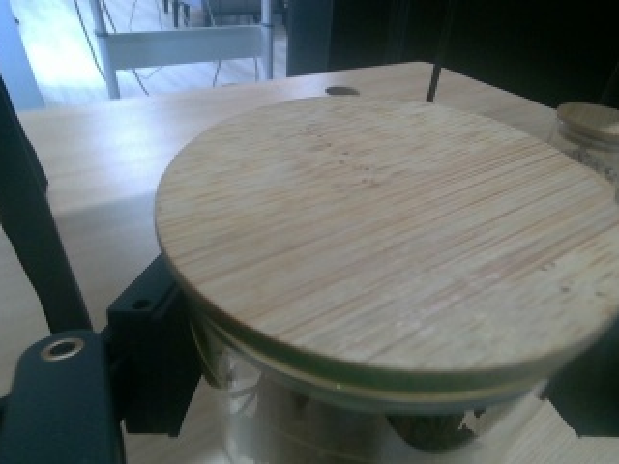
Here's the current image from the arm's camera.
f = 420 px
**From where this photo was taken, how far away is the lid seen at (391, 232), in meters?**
The lid seen at (391, 232) lies at roughly 0.066 meters from the camera.

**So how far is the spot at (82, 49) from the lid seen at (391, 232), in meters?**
The distance of the spot at (82, 49) from the lid seen at (391, 232) is about 3.369 meters.

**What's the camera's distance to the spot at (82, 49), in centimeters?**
The camera sees the spot at (82, 49) at a depth of 281.7 centimeters.

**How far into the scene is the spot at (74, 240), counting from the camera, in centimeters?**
The spot at (74, 240) appears at a camera distance of 29.2 centimeters.

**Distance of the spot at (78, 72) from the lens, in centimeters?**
The camera sees the spot at (78, 72) at a depth of 245.6 centimeters.

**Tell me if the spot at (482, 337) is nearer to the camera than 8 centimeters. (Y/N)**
Y.

